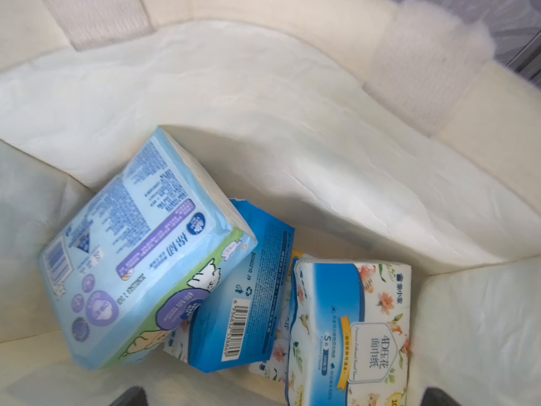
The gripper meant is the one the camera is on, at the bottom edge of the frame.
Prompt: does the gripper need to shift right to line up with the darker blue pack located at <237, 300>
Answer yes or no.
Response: No

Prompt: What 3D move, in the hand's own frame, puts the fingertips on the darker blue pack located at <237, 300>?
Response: 38 mm to the left, 55 mm down, 121 mm forward

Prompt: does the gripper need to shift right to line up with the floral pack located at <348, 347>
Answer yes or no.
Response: Yes

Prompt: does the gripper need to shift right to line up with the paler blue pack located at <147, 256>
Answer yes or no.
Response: No

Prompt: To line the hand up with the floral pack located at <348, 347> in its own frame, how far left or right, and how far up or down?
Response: 51 mm to the right, 80 mm down

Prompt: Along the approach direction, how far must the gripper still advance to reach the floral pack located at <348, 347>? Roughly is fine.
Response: 99 mm

